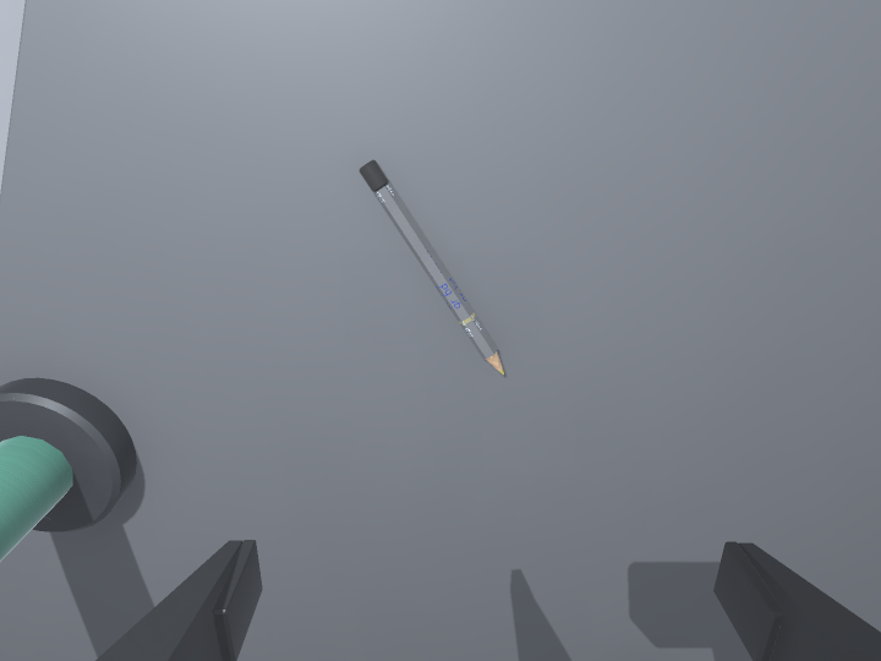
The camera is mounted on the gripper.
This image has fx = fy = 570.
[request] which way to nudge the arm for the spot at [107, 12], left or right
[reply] Left
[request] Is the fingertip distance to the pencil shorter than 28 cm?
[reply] Yes
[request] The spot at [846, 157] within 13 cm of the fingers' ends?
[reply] No
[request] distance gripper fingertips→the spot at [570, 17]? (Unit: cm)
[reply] About 22.5 cm
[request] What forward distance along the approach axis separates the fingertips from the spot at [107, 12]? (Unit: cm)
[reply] About 19.4 cm
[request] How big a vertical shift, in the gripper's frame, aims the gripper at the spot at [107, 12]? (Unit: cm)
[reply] 11.4 cm up
